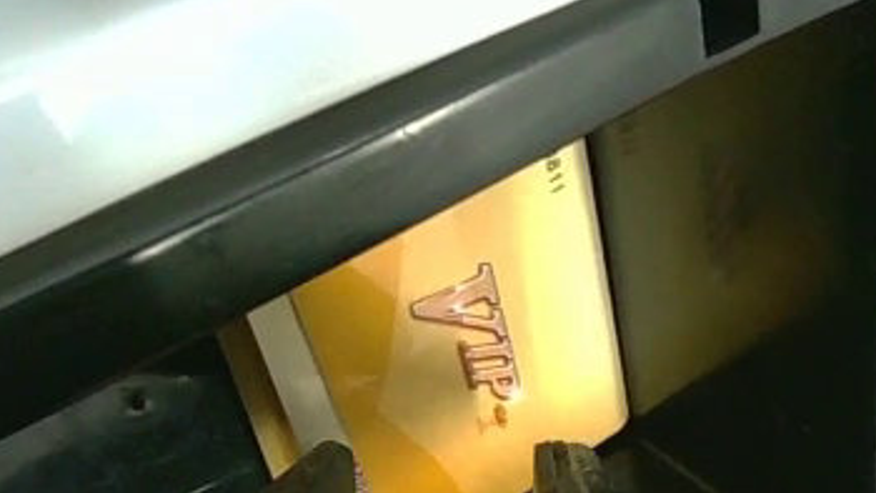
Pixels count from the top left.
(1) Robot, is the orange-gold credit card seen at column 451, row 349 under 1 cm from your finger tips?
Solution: no
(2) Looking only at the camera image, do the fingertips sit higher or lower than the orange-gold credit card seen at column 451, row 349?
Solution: lower
